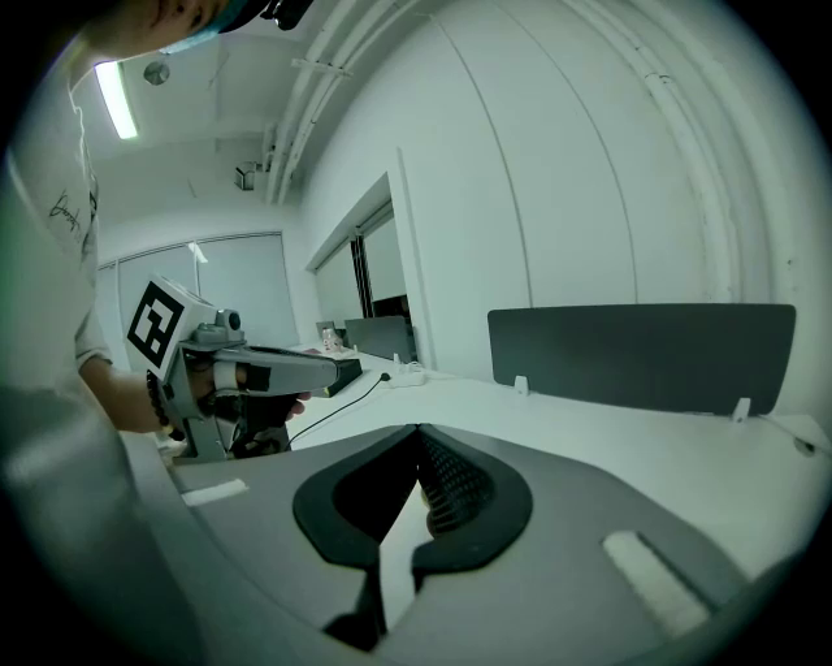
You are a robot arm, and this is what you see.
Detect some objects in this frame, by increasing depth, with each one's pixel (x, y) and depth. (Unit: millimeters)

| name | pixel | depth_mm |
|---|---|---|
| white power strip | [411, 379] | 744 |
| dark gray desk divider | [382, 337] | 1086 |

